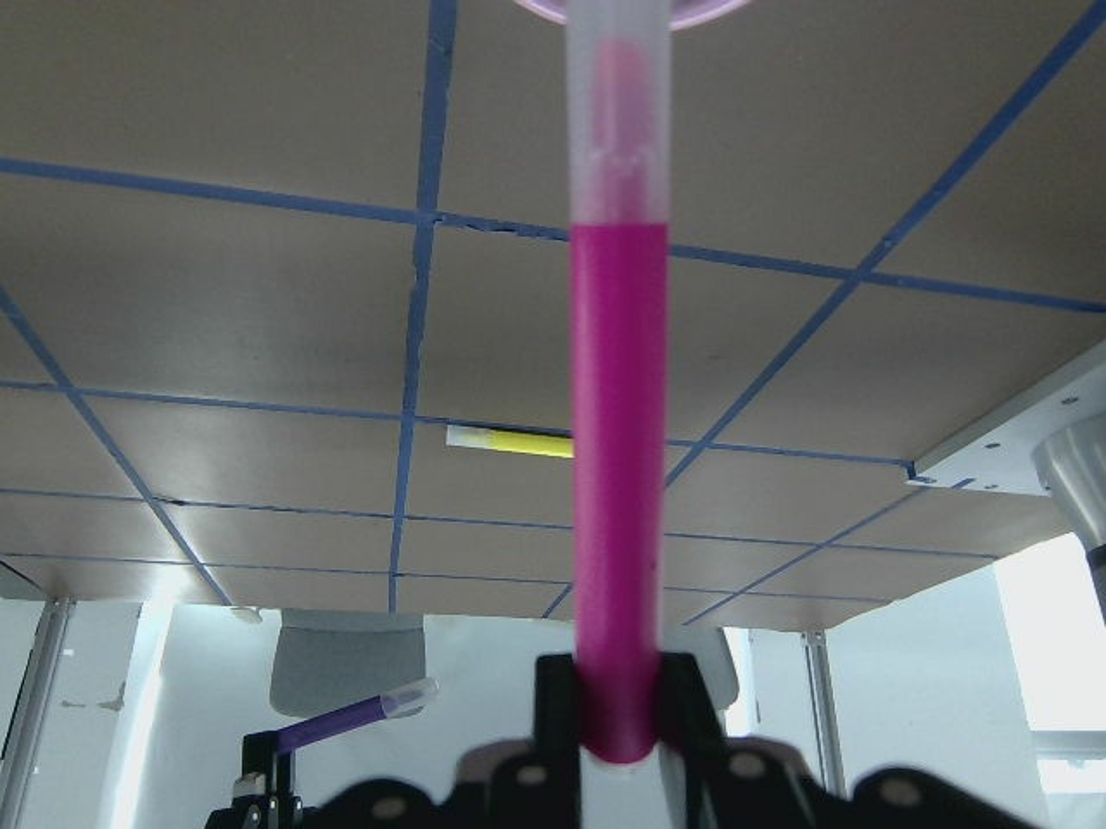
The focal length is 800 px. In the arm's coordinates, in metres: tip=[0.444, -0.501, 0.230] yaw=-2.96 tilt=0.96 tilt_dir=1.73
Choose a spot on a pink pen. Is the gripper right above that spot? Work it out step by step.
Pink pen: pixel (616, 35)
Spot straight below the gripper: above the picture
Gap right in the picture ~ -0.004 m
Gap up in the picture ~ 0.096 m (as if seen from straight overhead; perspective puts the point's pixel below the landing spot)
Picture right, in the arm's axes = (cos(yaw), sin(yaw)) = (cos(-2.96), sin(-2.96)) = (-0.984, -0.181)
Picture up, in the arm's axes = (-sin(yaw), cos(yaw)) = (0.181, -0.984)
Move = gap right * picture right + gap up * picture up = -0.004 * (-0.984, -0.181) + 0.096 * (0.181, -0.984) = (0.021, -0.094) m
Goal = tip + move = (0.444, -0.501) + (0.021, -0.094) = (0.465, -0.595) m
Length of the move = sqrt(0.021**2 + (-0.094)**2) = 0.096 m
Lined up (within 0.02 m)? 0.096 >= 0.02, so no
